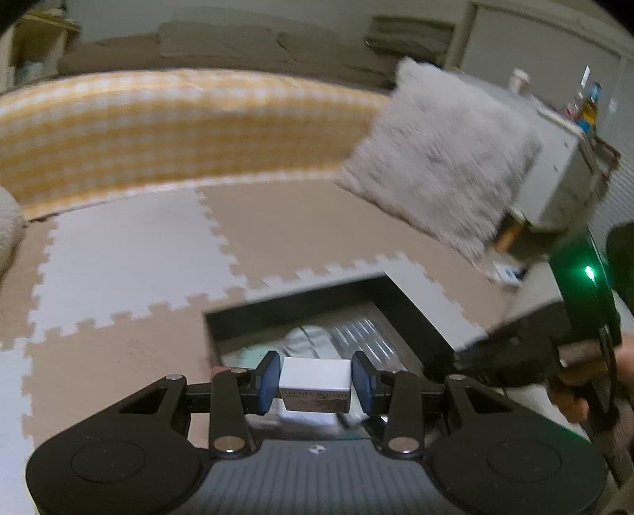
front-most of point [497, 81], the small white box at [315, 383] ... small white box at [315, 383]
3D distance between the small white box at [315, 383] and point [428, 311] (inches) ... 12.2
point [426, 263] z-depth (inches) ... 19.4
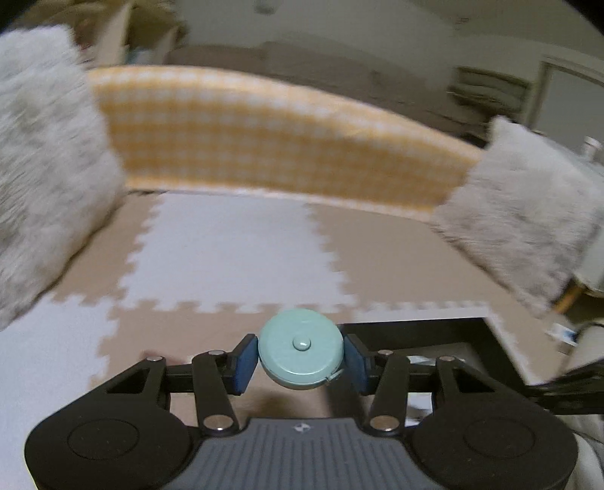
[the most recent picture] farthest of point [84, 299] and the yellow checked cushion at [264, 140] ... yellow checked cushion at [264, 140]
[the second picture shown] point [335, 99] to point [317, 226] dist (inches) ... 9.6
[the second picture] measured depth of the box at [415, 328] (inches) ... 10.3
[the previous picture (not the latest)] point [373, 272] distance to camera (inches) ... 17.3
